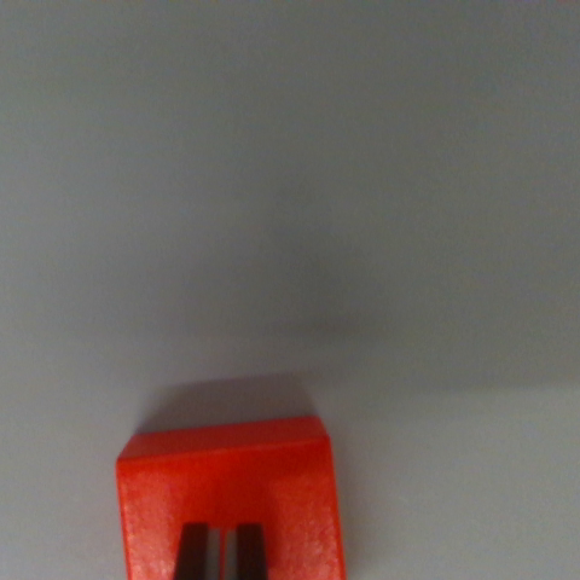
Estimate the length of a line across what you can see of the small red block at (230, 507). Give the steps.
Real size ~ 4.4 cm
Edge pixels: (121, 519), (336, 496)
Apparent size = sqrt((336 - 121)**2 + (519 - 496)**2) = 216 px
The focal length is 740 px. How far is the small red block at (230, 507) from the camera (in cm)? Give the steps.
Depth = focal length * real size / apparent size = 740 * 4.4 / 216 = 15.1 cm
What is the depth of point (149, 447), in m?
0.158
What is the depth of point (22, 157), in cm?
16.6
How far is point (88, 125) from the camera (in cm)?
16.5
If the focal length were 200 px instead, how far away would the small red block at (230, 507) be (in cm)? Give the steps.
Depth = focal length * real size / apparent size = 200 * 4.4 / 216 = 4.1 cm
